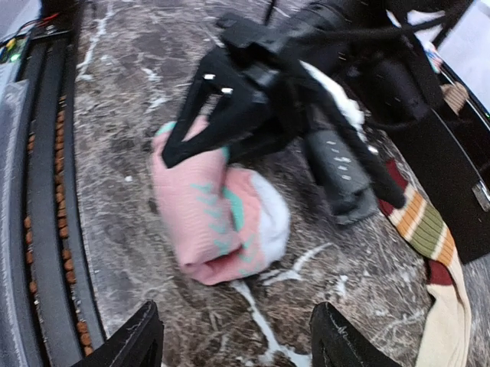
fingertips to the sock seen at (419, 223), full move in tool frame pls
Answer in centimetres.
Shift 19.3 cm to the right, 5.2 cm down and 13.1 cm forward.

